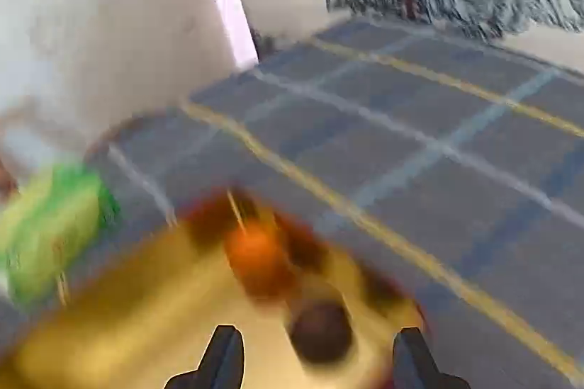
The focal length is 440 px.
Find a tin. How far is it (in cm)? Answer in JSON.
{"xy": [115, 344], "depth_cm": 27.7}
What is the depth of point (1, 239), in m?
0.309
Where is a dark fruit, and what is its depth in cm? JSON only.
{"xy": [320, 330], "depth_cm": 23.2}
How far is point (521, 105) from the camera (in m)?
0.398
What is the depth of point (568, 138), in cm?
34.7
